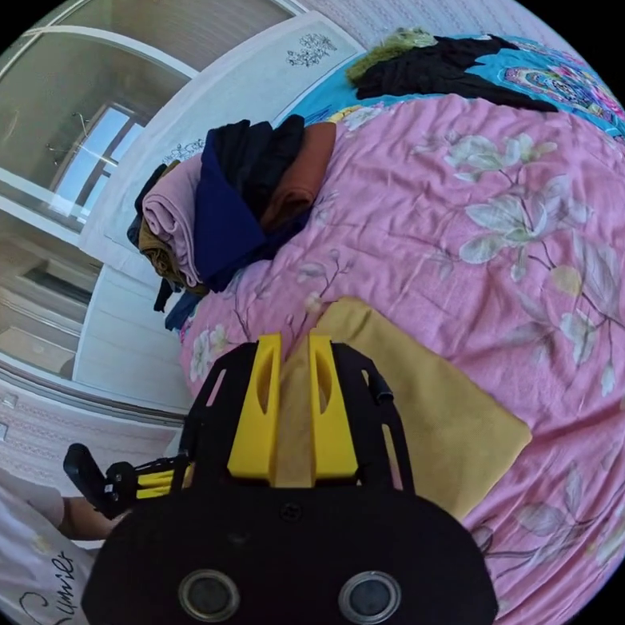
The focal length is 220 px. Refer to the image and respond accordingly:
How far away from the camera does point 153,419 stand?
4.213 feet

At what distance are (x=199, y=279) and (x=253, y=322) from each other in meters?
0.225

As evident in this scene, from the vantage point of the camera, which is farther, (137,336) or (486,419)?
(137,336)

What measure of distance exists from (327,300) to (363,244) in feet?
0.275

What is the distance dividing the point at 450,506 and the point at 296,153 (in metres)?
0.529

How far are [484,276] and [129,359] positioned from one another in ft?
5.084

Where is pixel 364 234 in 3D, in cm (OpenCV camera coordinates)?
(6.7, -10.1, 28.0)

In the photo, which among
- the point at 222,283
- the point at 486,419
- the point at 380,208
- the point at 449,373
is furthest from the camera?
the point at 222,283

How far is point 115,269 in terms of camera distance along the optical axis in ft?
2.683

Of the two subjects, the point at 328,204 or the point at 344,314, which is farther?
the point at 328,204

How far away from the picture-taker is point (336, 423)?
7.0 cm

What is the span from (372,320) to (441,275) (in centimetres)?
8.4

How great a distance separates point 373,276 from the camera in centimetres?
24.9

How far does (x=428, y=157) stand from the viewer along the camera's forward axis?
0.825 feet

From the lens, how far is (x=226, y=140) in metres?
0.332

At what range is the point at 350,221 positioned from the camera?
303 mm

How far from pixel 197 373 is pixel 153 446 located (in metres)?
1.399

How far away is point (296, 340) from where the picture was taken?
27.2cm

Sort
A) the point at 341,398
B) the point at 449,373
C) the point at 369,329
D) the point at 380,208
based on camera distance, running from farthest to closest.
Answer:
the point at 380,208, the point at 369,329, the point at 449,373, the point at 341,398

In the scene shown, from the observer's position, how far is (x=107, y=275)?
810 mm

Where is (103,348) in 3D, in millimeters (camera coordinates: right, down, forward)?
(-1191, 174, 926)

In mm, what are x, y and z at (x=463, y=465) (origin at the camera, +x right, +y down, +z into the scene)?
(118, 110, 123)

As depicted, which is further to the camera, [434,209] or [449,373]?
[434,209]
